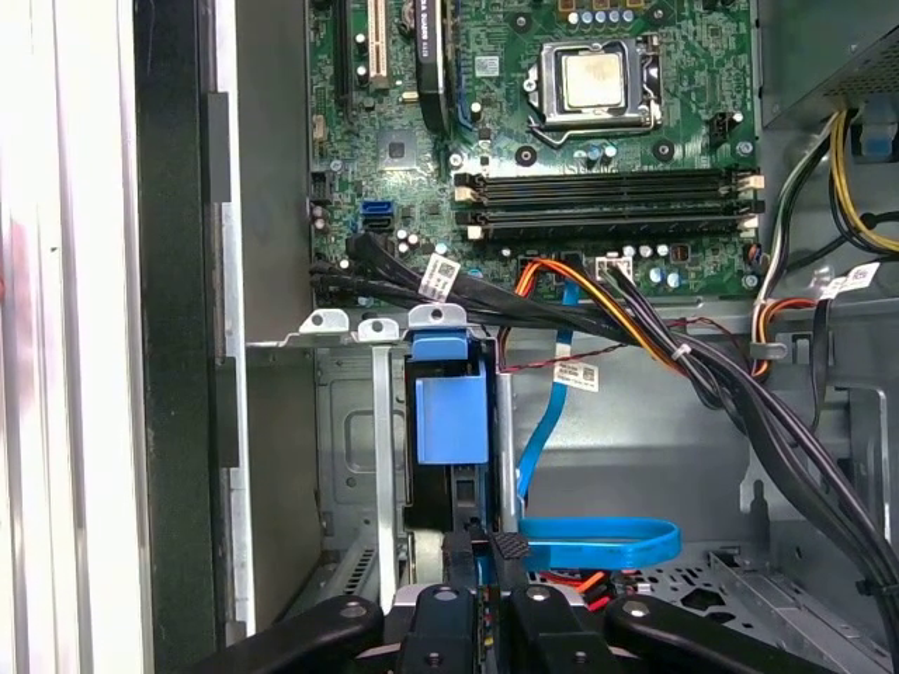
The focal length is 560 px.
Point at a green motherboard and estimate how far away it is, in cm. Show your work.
Position in the image: (375, 150)
Edges: (313, 148), (755, 148)
Size in pixels = 755 - 313 = 442 px
True size ≈ 24.2 cm
Depth = focal length × true size / size in pixels = 560 × 24.2 / 442 = 30.7 cm
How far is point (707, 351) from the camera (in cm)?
24.9
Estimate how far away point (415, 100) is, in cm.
30.9
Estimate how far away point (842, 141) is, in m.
0.280
